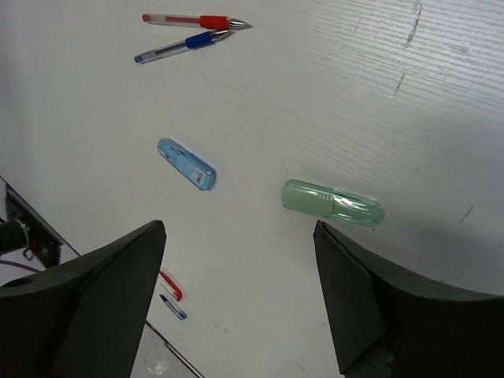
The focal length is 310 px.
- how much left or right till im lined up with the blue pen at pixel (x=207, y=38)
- 4 cm to the left.
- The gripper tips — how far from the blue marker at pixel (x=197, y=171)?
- 19 cm.
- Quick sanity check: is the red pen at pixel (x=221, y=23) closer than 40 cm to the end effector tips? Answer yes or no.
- Yes.
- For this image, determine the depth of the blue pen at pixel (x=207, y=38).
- 29 cm.
